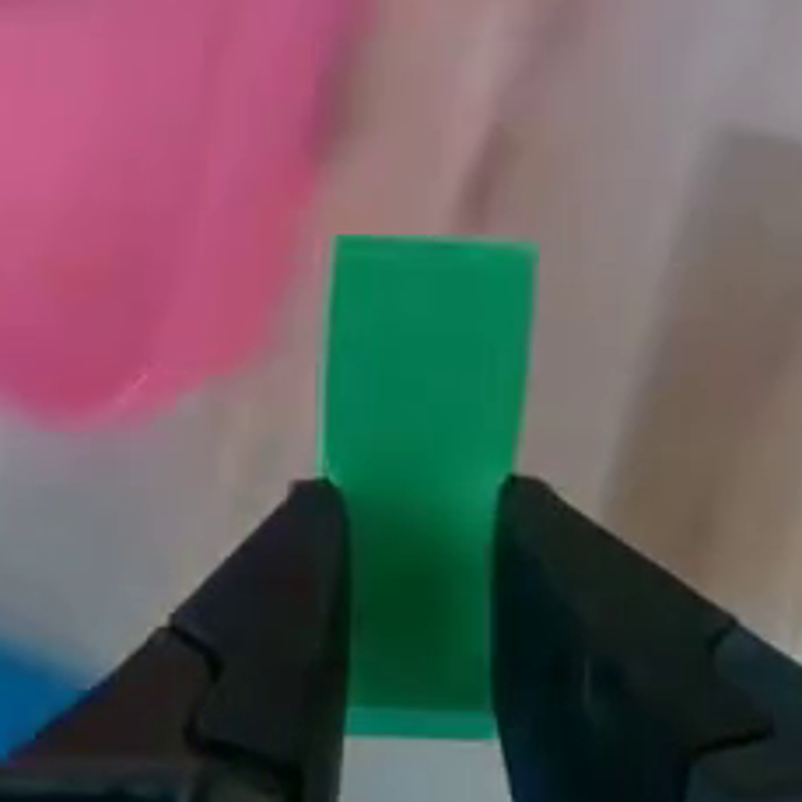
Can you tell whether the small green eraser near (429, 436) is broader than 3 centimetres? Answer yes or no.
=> no
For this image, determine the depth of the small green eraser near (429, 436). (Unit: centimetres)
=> roughly 9.9 centimetres
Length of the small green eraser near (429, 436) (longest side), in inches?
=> roughly 1.7 inches
